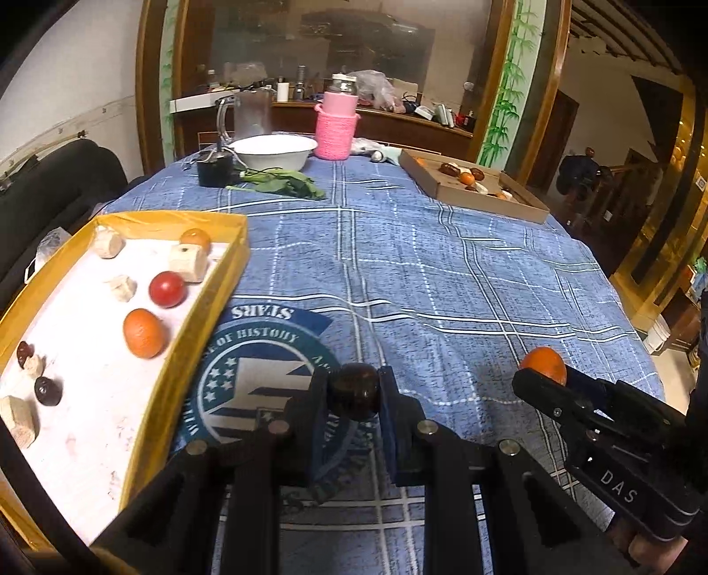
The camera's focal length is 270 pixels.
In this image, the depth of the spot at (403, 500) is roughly 12.4 cm.
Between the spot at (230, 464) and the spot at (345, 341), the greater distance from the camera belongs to the spot at (345, 341).
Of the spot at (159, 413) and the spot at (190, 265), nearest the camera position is the spot at (159, 413).
